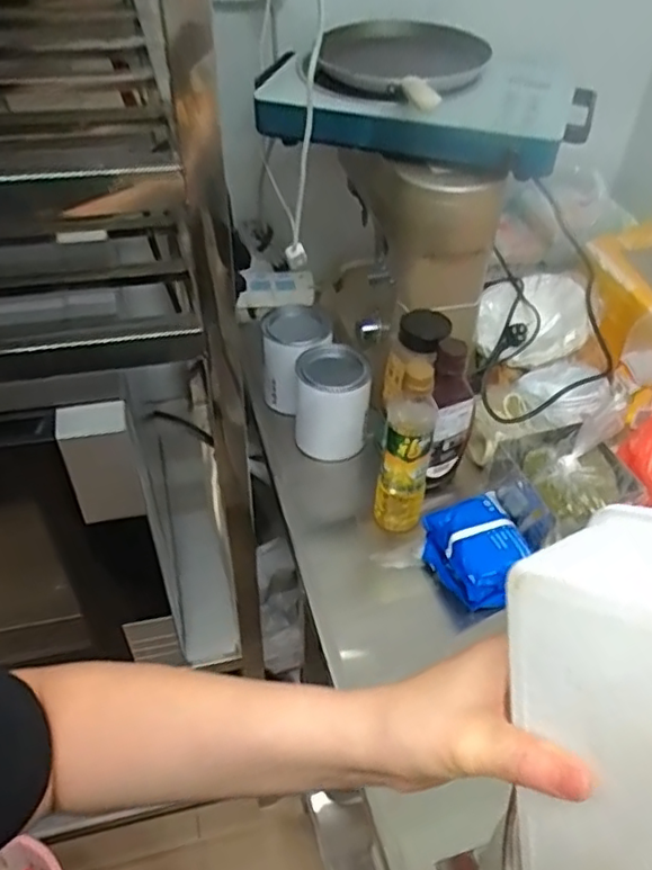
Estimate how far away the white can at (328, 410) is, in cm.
94.9
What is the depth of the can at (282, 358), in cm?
101.0
